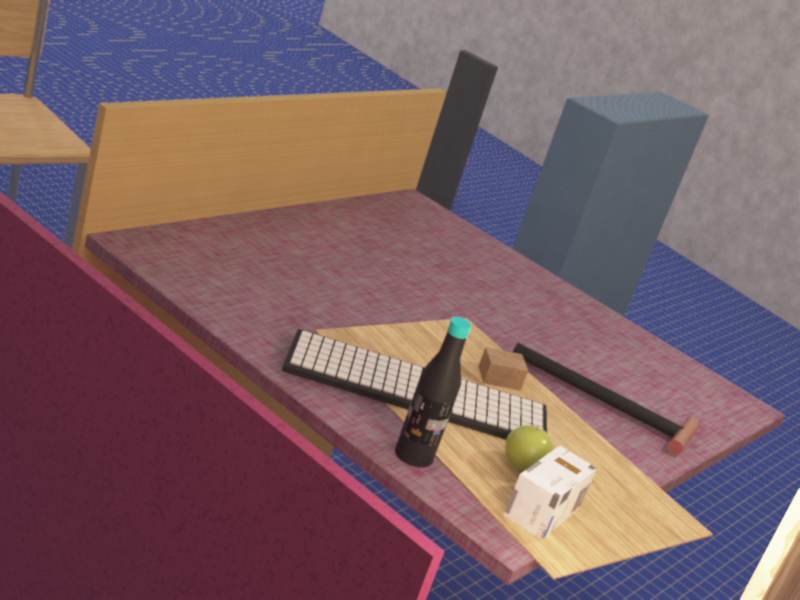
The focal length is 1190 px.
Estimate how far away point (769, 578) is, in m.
1.34
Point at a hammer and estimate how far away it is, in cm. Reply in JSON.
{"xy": [615, 400], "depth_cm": 206.8}
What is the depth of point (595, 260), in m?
3.39
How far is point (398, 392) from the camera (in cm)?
188.1
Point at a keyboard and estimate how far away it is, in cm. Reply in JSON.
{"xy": [401, 384], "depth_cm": 190.6}
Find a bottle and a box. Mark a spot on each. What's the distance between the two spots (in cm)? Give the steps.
Bottle: pixel (433, 399), depth ≈ 169.5 cm
Box: pixel (549, 492), depth ≈ 164.3 cm
Difference in the image plane ≈ 20.1 cm
Depth difference = 169.5 - 164.3 = 5.2 cm
Distance = sqrt(difference in the image plane^2 + depth difference^2) = sqrt(20.1^2 + 5.2^2) = 20.8 cm
